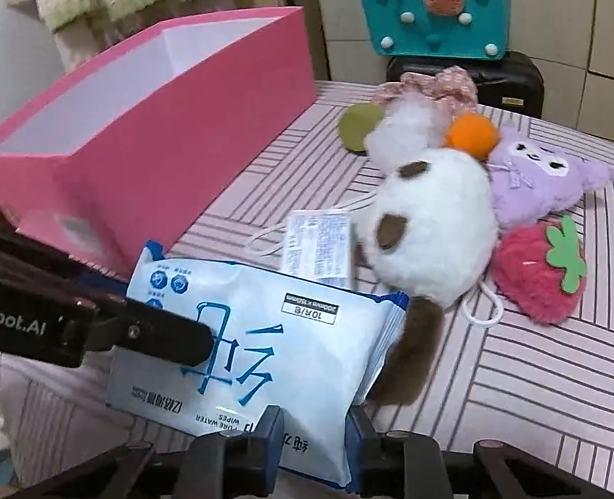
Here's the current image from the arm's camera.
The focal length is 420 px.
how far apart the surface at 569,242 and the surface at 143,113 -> approx. 10.5 in
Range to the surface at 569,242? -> approx. 8.2 in
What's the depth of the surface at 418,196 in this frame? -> approx. 8.1 in
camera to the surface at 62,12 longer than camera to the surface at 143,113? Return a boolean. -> true
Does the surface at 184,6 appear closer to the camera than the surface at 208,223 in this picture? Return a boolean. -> false
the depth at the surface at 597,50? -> approx. 31.2 in
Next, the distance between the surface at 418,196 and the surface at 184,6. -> approx. 47.1 in
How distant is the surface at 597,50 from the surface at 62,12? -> approx. 48.9 in
